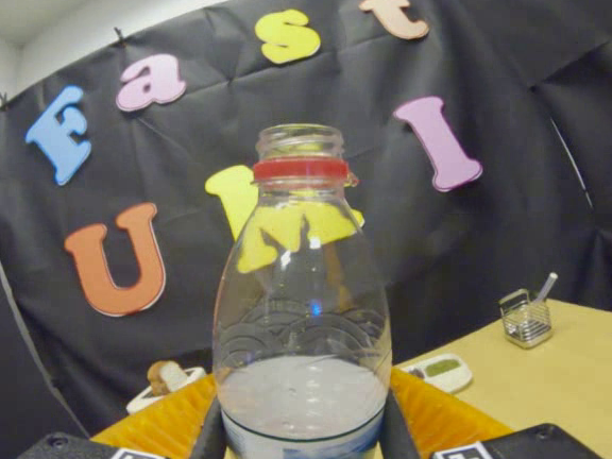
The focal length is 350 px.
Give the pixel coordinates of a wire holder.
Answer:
(527, 320)

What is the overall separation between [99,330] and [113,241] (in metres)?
0.29

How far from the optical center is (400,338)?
2.607ft

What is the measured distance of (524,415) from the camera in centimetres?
34.0

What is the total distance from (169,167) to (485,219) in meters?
0.86

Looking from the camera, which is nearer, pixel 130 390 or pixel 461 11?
pixel 130 390

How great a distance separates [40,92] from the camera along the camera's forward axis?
3.041 feet

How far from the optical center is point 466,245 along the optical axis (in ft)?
2.73

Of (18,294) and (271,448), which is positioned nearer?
(271,448)

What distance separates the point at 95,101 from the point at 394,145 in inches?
37.35

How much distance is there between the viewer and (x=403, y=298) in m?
0.81

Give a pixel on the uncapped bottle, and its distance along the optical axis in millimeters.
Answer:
(302, 340), 93 millimeters

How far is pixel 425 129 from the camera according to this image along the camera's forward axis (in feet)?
2.88

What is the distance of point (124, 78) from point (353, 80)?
730 mm

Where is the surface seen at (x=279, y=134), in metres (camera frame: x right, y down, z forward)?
(-0.008, -0.034, 0.106)

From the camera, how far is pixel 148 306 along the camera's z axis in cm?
81.2

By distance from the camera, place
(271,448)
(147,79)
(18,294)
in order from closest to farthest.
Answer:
(271,448), (18,294), (147,79)

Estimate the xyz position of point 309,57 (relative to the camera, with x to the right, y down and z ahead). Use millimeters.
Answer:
(14, -592, 930)

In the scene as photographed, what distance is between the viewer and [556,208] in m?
0.83
